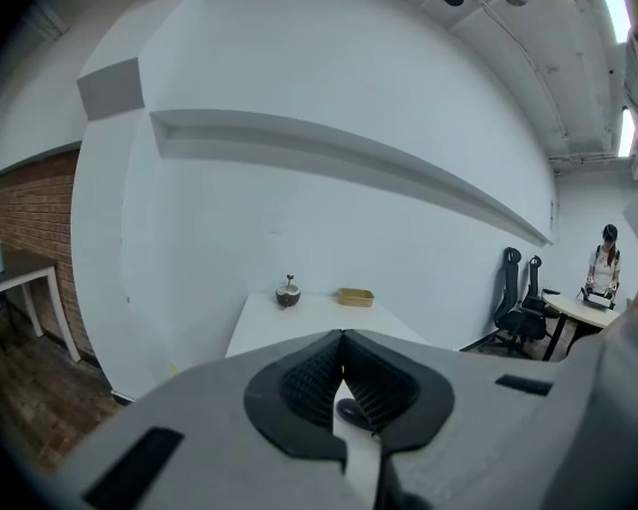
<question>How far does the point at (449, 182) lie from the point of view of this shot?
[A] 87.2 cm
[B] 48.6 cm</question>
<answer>A</answer>
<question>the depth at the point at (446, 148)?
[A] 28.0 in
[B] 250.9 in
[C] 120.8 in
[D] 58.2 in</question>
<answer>A</answer>
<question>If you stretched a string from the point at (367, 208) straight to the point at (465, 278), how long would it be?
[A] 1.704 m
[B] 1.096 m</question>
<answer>B</answer>
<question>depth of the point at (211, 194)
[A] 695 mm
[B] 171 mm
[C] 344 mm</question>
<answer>A</answer>
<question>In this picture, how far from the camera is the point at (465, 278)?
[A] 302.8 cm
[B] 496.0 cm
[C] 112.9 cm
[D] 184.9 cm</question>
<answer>C</answer>
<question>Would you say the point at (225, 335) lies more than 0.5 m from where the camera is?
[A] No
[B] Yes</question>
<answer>B</answer>
